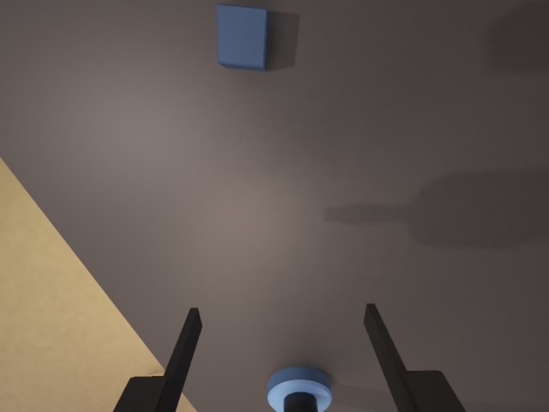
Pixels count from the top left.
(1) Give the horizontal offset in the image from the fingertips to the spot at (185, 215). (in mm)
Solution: Left: 90 mm
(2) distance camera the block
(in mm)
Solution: 141 mm
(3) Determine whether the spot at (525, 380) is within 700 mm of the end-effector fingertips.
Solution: Yes
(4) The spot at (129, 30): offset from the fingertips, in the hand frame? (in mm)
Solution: Left: 107 mm, up: 143 mm, forward: 116 mm
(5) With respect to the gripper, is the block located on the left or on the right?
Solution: Left
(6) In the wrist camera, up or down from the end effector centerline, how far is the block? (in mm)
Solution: Up: 133 mm
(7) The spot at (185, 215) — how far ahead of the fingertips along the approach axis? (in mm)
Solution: 116 mm
